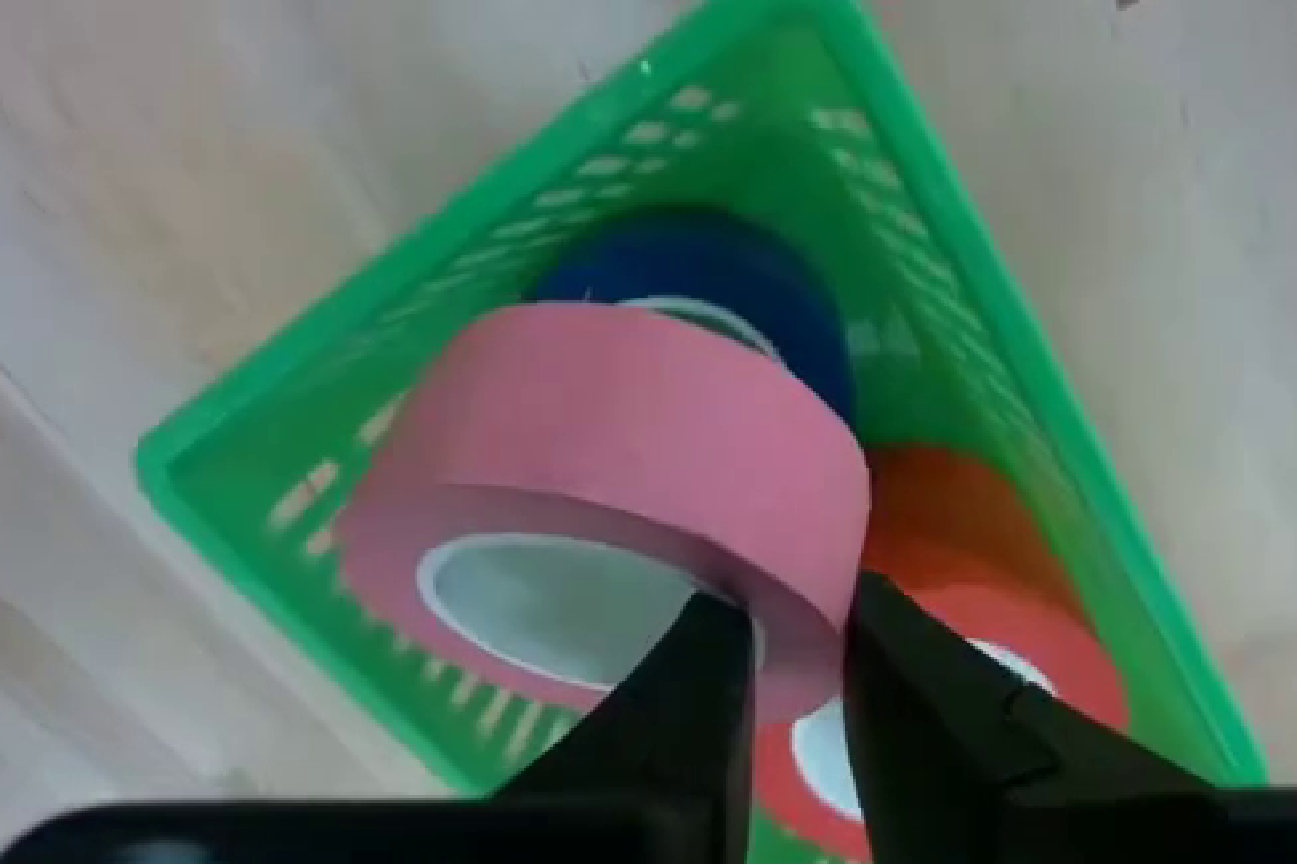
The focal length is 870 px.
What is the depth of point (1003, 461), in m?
0.171
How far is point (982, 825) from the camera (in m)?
0.061
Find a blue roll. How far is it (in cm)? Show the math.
Position in the image: (684, 267)
Edges: (581, 239), (844, 339)
Apparent span = √((844 − 581)² + (339 − 239)²) = 281 px
Real span ≈ 4.9 cm
Distance from the camera = focal length × real span ÷ apparent span = 870 × 4.9 ÷ 281 = 15.2 cm
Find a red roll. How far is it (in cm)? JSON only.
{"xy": [960, 570], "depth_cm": 15.0}
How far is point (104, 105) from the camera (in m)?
0.152
